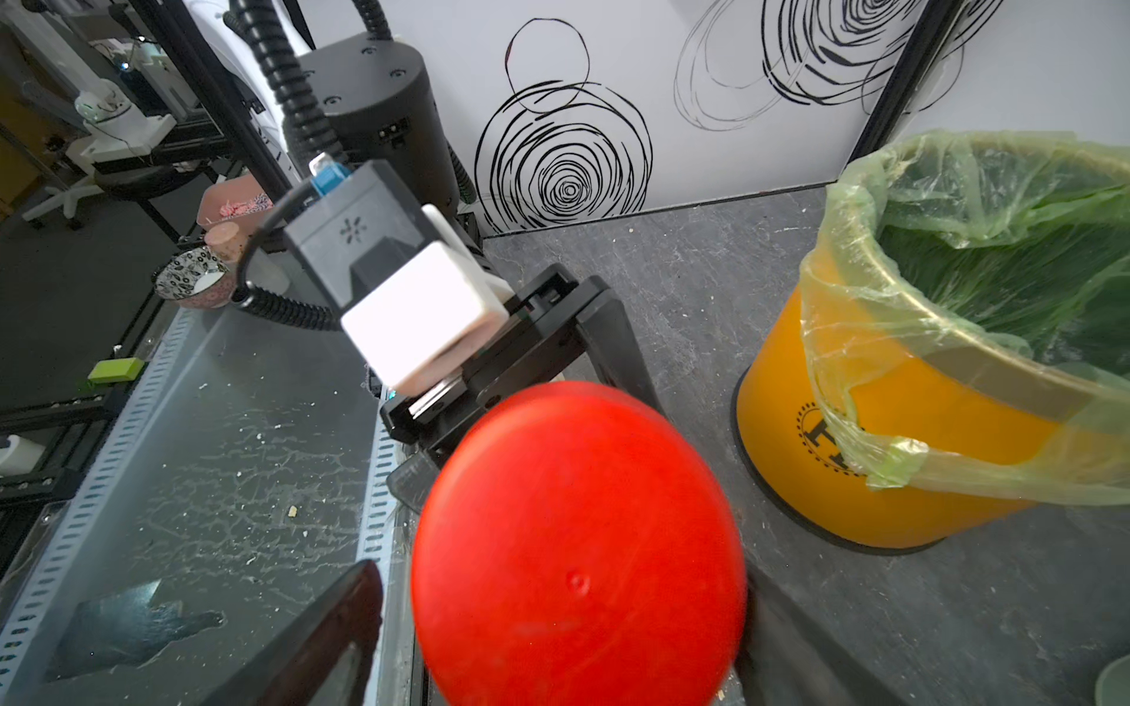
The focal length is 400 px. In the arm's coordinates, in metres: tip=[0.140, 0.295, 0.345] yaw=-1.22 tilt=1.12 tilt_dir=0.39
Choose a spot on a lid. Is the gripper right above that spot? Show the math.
Lid: at (578, 545)
Where the gripper would land: (555, 576)
Gap right in the image ≈ 0.006 m
Gap up in the image ≈ -0.001 m
Image right, in the arm's axes = (cos(yaw), sin(yaw)) = (cos(-1.22), sin(-1.22)) = (0.344, -0.939)
Image up, in the arm's axes = (-sin(yaw), cos(yaw)) = (0.939, 0.344)
Move = gap right × image right + gap up × image up = 0.006 × (0.344, -0.939) + (-0.001) × (0.939, 0.344) = (0.001, -0.006) m
Goal = tip + move = (0.140, 0.295) + (0.001, -0.006) = (0.141, 0.289) m
Distance to move = √(0.001² + (-0.006)²) = 0.006 m
Lined up (within 0.02 m)? 0.006 < 0.02, so yes
